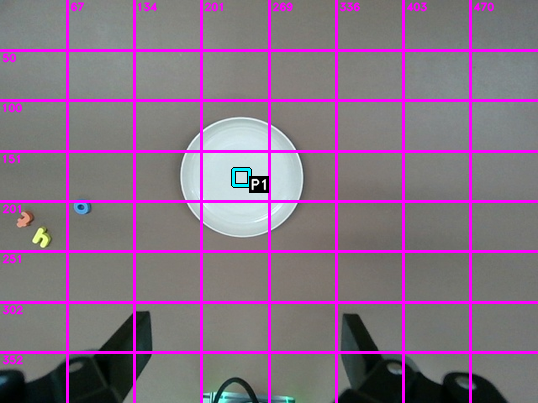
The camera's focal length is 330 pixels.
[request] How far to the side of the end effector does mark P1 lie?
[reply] left 3.5 centimetres
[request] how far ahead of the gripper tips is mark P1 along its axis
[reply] about 39.5 centimetres
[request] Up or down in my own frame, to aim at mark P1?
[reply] up
